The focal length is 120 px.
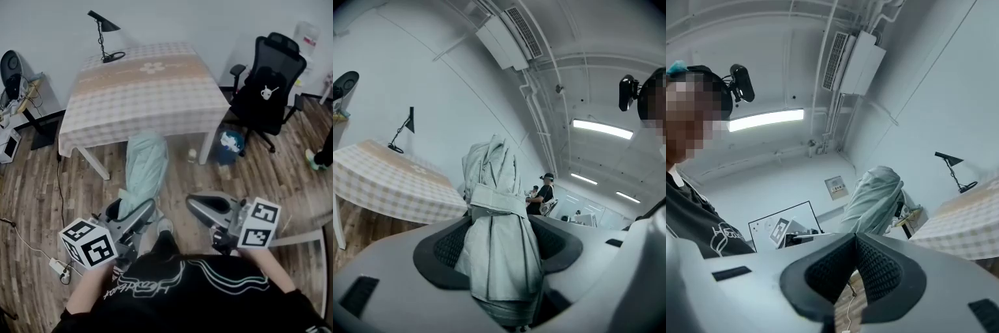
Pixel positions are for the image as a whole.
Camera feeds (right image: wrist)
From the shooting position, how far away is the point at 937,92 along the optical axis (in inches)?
35.98

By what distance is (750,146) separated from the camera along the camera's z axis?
242.5 centimetres

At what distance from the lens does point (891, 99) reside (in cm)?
156.7

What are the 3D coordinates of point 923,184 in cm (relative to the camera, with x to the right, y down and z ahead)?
(127.8, 25.6, 136.4)

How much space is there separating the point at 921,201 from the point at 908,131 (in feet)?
3.551

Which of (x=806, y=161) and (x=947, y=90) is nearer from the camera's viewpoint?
(x=947, y=90)

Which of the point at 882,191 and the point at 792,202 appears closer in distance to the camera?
the point at 882,191

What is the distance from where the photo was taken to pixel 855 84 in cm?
162.7

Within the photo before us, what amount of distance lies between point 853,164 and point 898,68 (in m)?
2.290

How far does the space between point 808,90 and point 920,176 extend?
7.719 ft

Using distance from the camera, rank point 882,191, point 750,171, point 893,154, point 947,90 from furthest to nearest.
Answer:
point 750,171 → point 893,154 → point 947,90 → point 882,191

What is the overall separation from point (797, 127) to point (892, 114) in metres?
1.891

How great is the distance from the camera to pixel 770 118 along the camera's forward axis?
5.513 ft

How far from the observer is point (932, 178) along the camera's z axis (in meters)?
1.221

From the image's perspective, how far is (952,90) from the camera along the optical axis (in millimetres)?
748

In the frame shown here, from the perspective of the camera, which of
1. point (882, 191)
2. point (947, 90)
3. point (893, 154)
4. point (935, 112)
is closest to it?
point (882, 191)

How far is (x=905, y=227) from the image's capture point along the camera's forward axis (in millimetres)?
1456

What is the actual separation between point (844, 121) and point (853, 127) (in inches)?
9.39

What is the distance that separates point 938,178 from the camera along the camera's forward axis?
1137 millimetres

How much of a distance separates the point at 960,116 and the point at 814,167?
2822 mm

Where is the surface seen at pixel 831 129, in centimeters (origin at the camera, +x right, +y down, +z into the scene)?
(-4.0, -82.5, 260.7)

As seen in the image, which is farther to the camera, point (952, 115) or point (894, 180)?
point (952, 115)

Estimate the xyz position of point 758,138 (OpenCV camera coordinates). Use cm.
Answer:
(-154.8, -58.4, 237.2)
